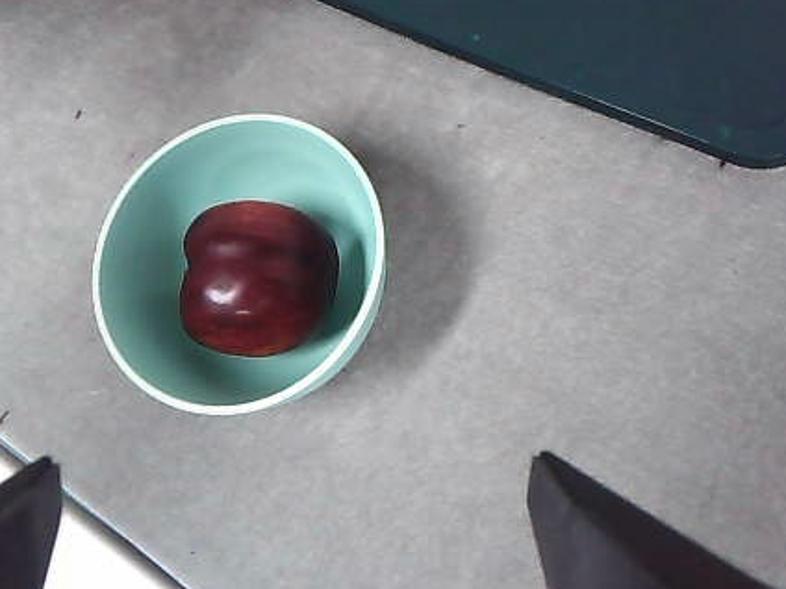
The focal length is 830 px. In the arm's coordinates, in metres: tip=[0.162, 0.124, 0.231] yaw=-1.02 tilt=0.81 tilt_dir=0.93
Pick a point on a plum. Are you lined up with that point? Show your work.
Plum: at (256, 276)
Where the gripper would land if lowered vertically: (500, 559)
Error right in the image ≈ -0.073 m
Error up in the image ≈ 0.097 m
Image right, in the arm's axes = (cos(yaw), sin(yaw)) = (cos(-1.02), sin(-1.02)) = (0.523, -0.852)
Image up, in the arm's axes = (-sin(yaw), cos(yaw)) = (0.852, 0.523)
Move = error right · image right + error up · image up = -0.073 · (0.523, -0.852) + 0.097 · (0.852, 0.523) = (0.044, 0.113) m
New position = tip + move = (0.162, 0.124) + (0.044, 0.113) = (0.206, 0.237) m
Length of the move = √(0.044² + 0.113²) = 0.121 m
Lined up (within 0.02 m)? 0.121 ≥ 0.02, so no
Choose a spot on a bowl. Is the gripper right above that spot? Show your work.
Bowl: at (132, 304)
Where the gripper would land if lowered vertically: (500, 559)
Error right in the image ≈ -0.136 m
Error up in the image ≈ 0.098 m
Image right, in the arm's axes = (cos(yaw), sin(yaw)) = (cos(-1.02), sin(-1.02)) = (0.523, -0.852)
Image up, in the arm's axes = (-sin(yaw), cos(yaw)) = (0.852, 0.523)
Move = error right · image right + error up · image up = -0.136 · (0.523, -0.852) + 0.098 · (0.852, 0.523) = (0.012, 0.167) m
New position = tip + move = (0.162, 0.124) + (0.012, 0.167) = (0.174, 0.291) m
Length of the move = √(0.012² + 0.167²) = 0.167 m
Lined up (within 0.02 m)? 0.167 ≥ 0.02, so no
